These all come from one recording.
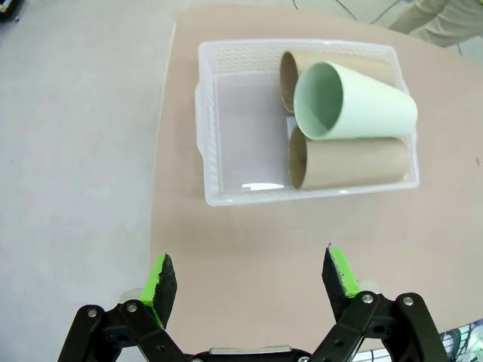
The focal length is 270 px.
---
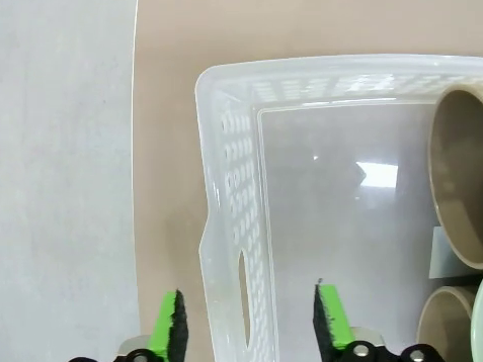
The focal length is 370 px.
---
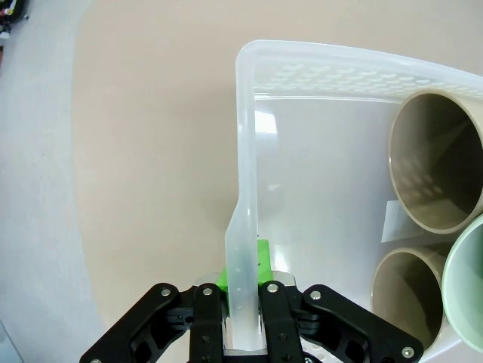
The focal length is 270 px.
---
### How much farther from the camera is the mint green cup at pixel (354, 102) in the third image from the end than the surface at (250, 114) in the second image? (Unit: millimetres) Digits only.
36

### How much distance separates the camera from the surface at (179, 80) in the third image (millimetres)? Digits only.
269

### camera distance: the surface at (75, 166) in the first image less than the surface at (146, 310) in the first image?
No

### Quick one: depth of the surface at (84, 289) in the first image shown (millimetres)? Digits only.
932

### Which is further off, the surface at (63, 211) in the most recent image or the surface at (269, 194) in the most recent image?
surface at (63, 211) in the most recent image

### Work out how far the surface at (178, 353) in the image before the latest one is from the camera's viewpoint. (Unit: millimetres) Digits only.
114

